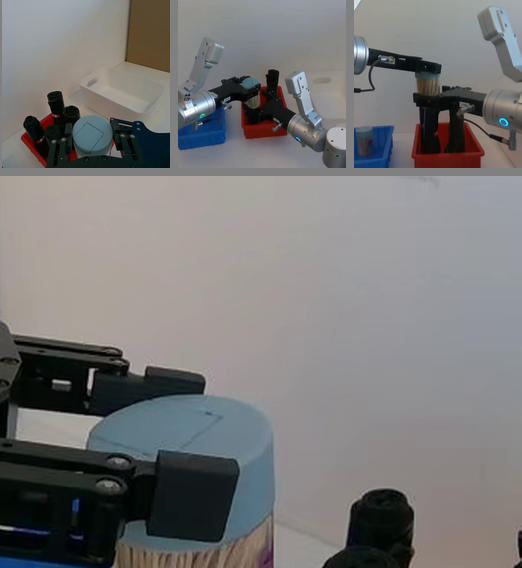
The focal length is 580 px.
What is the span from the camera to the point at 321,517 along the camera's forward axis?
1.961ft

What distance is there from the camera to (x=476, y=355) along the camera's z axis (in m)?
0.47

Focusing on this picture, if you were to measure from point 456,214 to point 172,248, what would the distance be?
0.28 metres

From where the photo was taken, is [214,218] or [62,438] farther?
[62,438]

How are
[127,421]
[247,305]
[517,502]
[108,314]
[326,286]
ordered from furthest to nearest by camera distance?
[108,314]
[247,305]
[326,286]
[517,502]
[127,421]

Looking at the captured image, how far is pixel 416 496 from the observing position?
0.53 meters

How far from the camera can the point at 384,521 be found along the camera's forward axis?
1.174 ft

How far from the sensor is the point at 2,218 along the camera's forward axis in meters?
0.74

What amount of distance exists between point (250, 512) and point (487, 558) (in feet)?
1.42

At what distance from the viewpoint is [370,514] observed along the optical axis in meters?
0.36

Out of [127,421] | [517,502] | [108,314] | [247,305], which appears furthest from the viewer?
[108,314]

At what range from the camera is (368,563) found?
0.30 m

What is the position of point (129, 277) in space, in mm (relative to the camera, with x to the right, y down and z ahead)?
(-148, -106, 647)

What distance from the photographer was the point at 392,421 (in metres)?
0.53

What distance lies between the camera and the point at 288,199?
52.2cm

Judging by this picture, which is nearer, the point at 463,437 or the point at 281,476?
the point at 463,437

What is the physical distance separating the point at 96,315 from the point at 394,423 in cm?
37.4

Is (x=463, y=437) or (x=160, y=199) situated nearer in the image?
(x=463, y=437)

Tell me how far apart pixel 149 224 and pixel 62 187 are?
5.41 inches

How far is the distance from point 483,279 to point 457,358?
6.2cm

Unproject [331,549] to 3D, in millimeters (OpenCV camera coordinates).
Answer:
(70, 177, 582)

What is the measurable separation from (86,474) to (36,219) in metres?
0.67

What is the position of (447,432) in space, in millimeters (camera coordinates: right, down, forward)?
(151, 51, 501)
